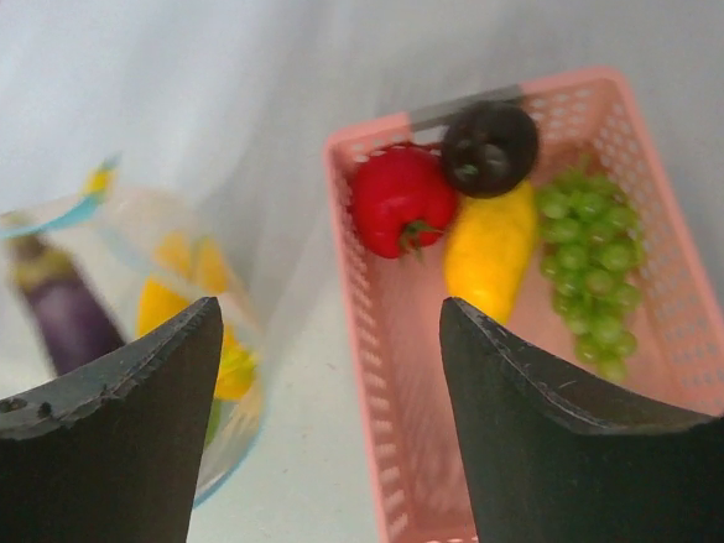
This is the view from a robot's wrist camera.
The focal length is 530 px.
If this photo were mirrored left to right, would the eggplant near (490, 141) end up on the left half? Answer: Yes
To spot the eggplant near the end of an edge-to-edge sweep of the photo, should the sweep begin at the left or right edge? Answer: Left
